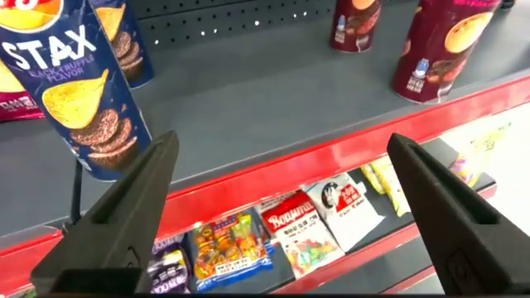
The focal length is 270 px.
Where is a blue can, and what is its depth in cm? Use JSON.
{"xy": [55, 50], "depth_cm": 16.0}
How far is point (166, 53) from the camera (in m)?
0.438
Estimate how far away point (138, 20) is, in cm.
41.3
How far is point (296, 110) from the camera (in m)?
0.320
